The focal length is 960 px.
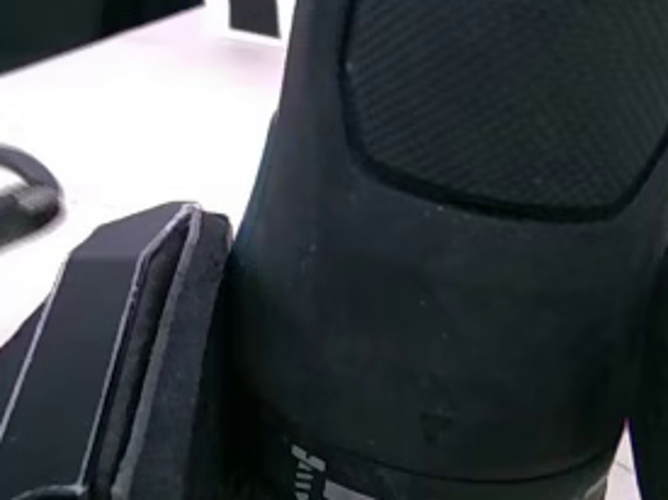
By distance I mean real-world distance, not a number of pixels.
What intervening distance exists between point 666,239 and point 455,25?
0.027 meters

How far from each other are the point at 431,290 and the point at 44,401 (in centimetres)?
2.9

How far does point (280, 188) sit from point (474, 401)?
23 mm

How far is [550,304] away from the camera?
74mm

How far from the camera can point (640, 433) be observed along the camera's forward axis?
8.9cm

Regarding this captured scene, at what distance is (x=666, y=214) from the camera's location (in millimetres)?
75

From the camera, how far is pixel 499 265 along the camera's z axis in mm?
71

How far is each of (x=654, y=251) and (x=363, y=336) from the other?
24mm

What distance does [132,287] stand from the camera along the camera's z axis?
7.3cm

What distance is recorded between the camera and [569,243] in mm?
72

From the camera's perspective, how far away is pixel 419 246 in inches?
2.80

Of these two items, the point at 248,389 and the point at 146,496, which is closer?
the point at 146,496

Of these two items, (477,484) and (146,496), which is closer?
(146,496)

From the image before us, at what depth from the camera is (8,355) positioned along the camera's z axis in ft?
0.225

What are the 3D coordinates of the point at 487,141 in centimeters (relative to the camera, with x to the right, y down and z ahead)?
(1.1, -0.8, 6.8)

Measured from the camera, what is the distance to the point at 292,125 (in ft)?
0.242

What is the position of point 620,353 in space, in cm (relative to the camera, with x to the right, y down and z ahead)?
(2.4, 0.8, 8.0)

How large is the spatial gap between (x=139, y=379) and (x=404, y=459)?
24 mm

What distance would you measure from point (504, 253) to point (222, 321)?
0.026m

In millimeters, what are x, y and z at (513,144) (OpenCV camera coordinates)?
(13, -8, 68)
